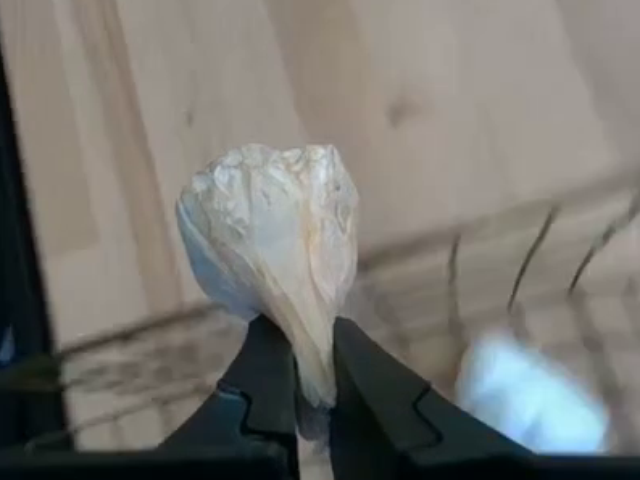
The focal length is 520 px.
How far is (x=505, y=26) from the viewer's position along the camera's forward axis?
0.929 ft

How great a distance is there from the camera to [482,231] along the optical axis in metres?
0.27

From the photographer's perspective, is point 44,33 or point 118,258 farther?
point 44,33

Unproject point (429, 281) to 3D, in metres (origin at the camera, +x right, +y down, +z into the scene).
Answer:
(0.056, 0.021, 0.276)

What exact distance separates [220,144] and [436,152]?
12.3 cm

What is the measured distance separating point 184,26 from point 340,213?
268 millimetres

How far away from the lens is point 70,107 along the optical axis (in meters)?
0.33

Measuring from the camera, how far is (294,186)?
0.333ft

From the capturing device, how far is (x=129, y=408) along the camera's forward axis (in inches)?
11.89

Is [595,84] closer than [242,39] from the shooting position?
Yes

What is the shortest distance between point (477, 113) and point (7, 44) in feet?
1.05

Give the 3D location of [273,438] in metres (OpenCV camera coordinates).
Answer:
(-0.005, 0.023, 0.059)

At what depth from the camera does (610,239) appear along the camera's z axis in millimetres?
263

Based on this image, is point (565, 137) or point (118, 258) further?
point (118, 258)

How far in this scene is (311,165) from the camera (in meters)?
0.10

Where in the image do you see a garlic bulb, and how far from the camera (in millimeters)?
[271,231], 98 millimeters

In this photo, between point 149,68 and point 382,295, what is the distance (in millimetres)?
203

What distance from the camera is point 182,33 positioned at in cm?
32.2
